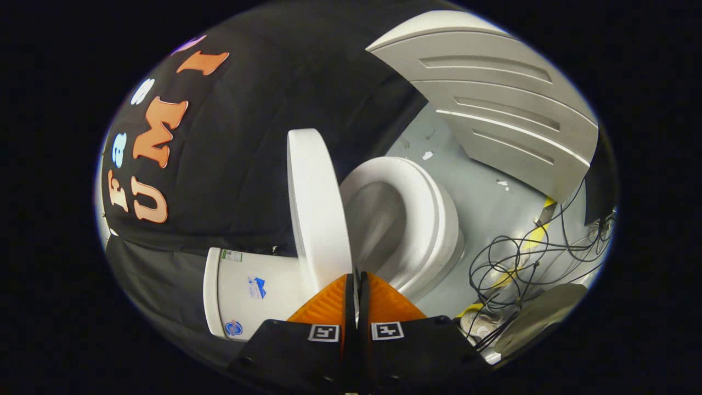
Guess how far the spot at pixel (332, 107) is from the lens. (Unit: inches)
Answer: Somewhere near 29.3 in.
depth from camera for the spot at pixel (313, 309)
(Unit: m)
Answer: Depth: 0.089 m.
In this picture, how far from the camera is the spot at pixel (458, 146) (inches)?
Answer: Looks like 25.1 in.
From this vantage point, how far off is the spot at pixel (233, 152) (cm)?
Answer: 67.1 cm, roughly.
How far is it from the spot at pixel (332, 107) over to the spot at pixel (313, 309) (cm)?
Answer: Just about 90.2 cm.
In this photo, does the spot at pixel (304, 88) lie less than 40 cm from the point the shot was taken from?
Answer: Nope.
